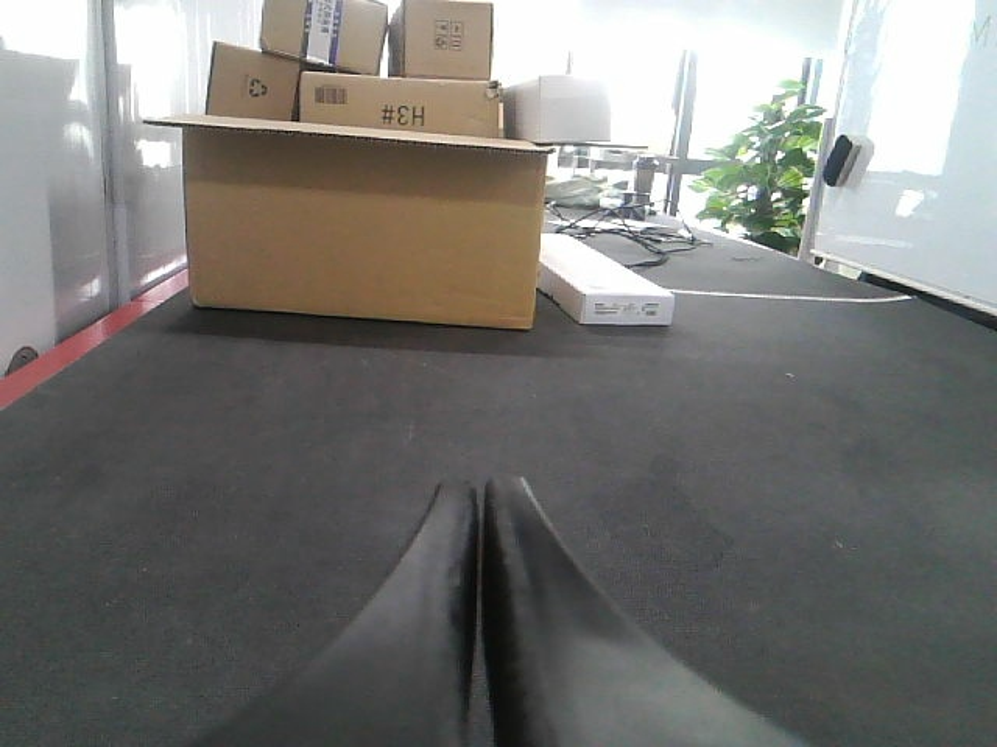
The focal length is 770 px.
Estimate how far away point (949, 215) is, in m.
1.380
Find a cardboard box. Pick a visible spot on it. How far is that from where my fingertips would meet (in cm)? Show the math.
Where the fingertips would meet: pixel (485, 531), depth ≈ 12.0 cm
Cardboard box: pixel (317, 218), depth ≈ 95.3 cm
Forward = object depth - fingertip depth = 95.3 - 12.0 = 83.3 cm
Right of the fingertips ≈ -20.7 cm
Down from the fingertips ≈ -18.0 cm
Distance = sqrt(forward^2 + right^2 + down^2) = sqrt(83.3^2 + (-20.7)^2 + (-18.0)^2) = 87.7 cm
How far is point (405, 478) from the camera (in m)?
0.572
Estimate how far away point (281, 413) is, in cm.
67.8
